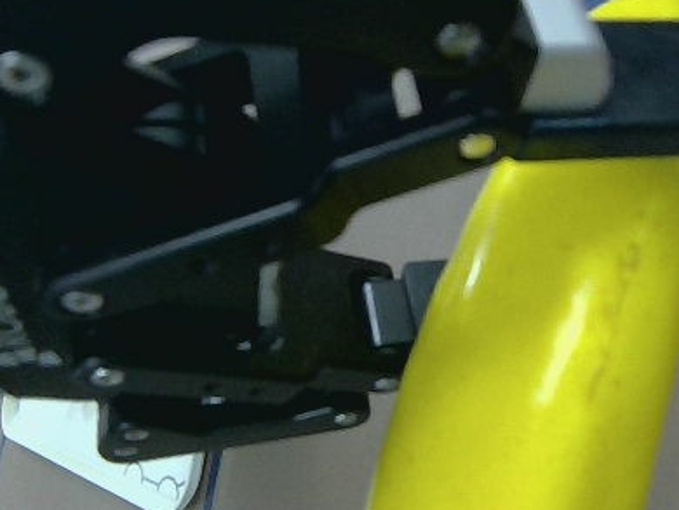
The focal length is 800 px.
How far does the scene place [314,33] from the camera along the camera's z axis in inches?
3.50

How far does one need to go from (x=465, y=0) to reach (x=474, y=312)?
56mm

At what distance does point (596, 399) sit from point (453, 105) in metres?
0.049

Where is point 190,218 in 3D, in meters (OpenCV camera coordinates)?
(-0.021, -0.005, 0.118)

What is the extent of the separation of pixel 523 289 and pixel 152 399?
0.095m

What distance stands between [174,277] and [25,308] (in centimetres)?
2.9

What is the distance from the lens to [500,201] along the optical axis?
135 millimetres

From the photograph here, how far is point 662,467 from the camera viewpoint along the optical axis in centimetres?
31.6

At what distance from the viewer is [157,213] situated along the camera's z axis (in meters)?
0.117

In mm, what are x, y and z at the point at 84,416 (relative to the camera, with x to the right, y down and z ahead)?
(-218, 139, 712)

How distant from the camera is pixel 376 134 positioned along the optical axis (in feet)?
0.362

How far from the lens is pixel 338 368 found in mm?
177

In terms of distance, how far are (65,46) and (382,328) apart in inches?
4.37

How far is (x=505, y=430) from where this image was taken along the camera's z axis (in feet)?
0.398

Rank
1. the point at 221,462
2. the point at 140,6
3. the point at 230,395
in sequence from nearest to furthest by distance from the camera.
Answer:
the point at 140,6, the point at 230,395, the point at 221,462

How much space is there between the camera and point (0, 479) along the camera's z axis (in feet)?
2.739

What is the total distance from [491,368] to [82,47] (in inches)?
2.97

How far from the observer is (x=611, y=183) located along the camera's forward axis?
0.127m

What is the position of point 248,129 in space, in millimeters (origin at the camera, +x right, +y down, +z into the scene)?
(-13, -18, 118)

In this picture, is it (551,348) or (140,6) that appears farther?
(551,348)

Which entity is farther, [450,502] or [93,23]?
[450,502]

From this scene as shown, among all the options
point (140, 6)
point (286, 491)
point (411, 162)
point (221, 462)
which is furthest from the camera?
point (221, 462)
